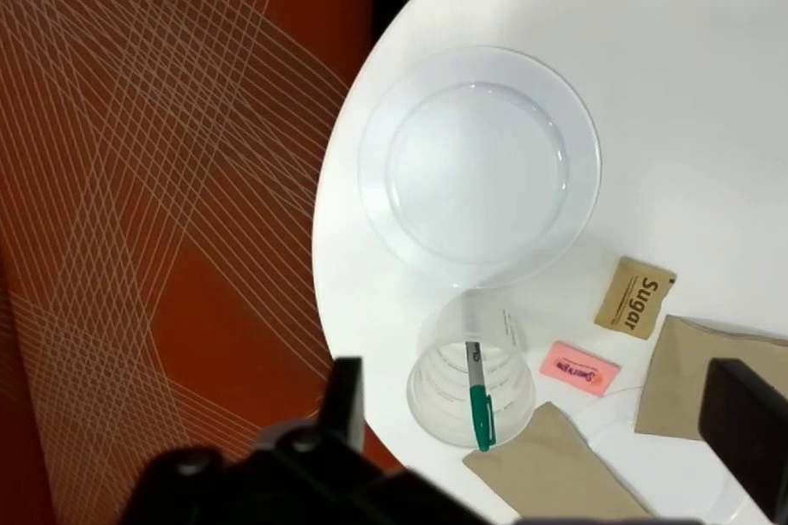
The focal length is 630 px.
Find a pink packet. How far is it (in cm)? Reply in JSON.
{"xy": [569, 365], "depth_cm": 55.8}
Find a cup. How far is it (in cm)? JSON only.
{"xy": [474, 318], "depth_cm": 50.3}
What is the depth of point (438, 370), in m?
0.537
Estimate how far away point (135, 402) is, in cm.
102.6
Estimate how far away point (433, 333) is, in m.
0.527
